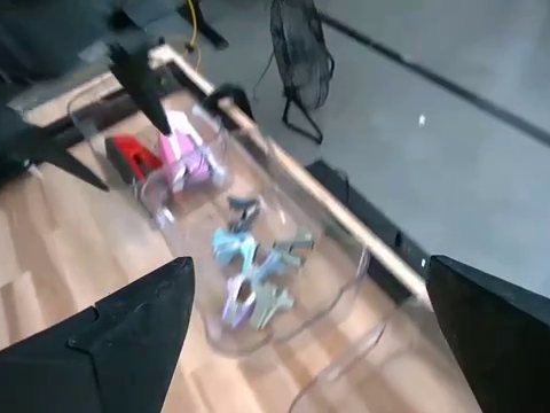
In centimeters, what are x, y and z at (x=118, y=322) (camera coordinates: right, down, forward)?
(-2.8, 2.1, 6.7)

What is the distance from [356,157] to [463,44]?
107.4cm

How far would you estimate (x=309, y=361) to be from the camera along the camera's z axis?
15.62 inches

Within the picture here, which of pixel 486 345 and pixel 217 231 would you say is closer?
pixel 486 345

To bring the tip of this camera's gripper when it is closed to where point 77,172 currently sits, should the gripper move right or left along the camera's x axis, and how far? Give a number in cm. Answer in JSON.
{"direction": "left", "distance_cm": 16.8}

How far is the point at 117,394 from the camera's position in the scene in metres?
0.07

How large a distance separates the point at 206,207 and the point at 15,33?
344mm

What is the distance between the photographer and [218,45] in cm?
248.7

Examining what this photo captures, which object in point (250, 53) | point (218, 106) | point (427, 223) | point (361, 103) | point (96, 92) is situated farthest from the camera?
point (250, 53)

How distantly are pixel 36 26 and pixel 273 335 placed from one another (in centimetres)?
35.2

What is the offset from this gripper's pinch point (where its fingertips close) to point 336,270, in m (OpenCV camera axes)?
(0.063, 0.060, 0.346)

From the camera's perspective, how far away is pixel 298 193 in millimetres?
525

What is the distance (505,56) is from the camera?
1956mm

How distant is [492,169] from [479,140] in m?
0.18

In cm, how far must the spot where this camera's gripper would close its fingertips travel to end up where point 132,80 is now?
26.6

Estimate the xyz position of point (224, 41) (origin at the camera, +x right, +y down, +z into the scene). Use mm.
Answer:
(-343, -1109, 2493)

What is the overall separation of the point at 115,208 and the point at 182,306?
53.7 cm

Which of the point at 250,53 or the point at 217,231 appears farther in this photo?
the point at 250,53

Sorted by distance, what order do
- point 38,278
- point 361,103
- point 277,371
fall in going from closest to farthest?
point 277,371 → point 38,278 → point 361,103

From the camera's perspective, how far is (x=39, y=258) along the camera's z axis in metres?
0.55

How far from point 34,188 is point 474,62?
7.013 ft

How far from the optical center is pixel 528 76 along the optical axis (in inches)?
72.13

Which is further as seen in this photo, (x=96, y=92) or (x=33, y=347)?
(x=96, y=92)

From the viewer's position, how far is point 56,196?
620 mm

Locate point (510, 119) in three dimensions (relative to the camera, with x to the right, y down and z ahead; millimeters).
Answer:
(1087, -399, 1676)

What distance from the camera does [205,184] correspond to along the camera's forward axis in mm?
573

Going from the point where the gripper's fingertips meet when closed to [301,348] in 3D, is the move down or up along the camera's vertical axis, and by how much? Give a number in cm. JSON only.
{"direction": "down", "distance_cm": 13.7}
